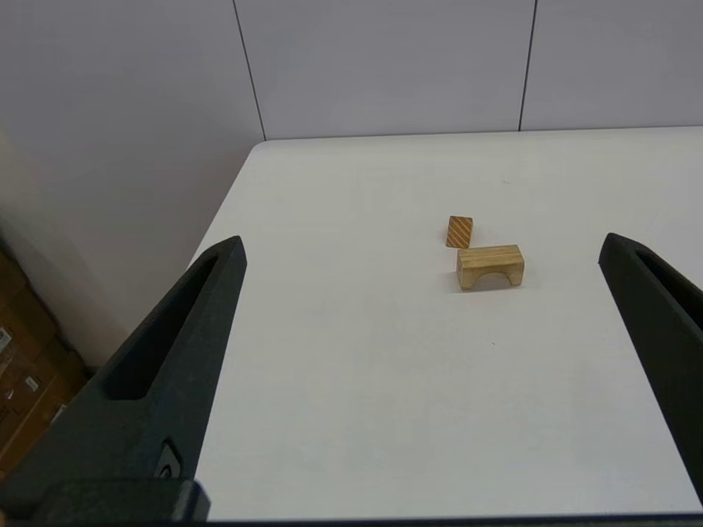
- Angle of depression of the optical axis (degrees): 40
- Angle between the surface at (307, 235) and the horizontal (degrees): 0
